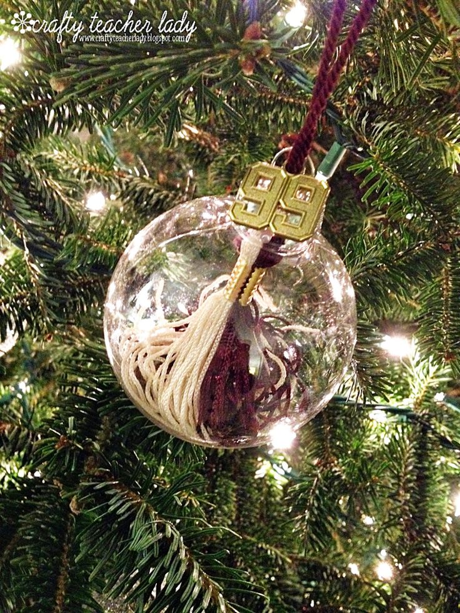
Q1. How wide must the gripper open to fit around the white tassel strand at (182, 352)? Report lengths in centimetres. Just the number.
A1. 2.7

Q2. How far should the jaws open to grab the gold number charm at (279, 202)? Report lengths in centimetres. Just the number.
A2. 2.5

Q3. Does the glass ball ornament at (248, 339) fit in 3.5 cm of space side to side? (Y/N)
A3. N

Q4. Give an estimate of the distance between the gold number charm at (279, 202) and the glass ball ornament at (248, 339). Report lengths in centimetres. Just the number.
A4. 5.0

